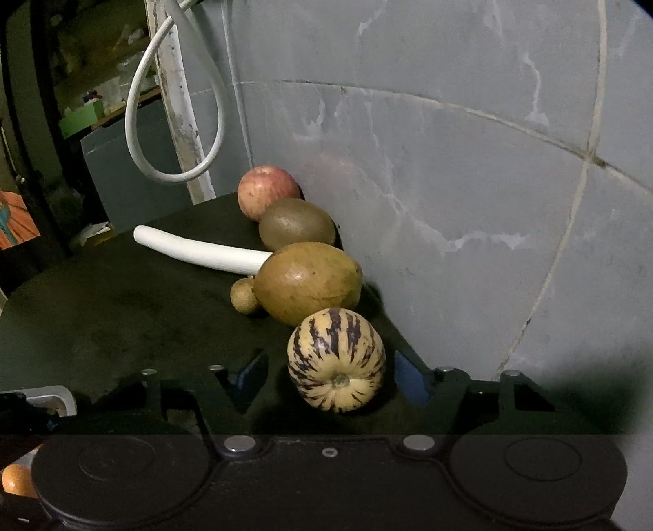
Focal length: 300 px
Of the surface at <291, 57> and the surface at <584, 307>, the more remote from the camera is the surface at <291, 57>.
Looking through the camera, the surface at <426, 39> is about 3.3 inches away.
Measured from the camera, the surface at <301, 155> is 10.6 inches away.
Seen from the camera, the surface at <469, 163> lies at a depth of 3.8 inches.
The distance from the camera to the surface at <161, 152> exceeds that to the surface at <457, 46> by 29.1 inches.
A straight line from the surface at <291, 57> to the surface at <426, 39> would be 6.6 inches long.
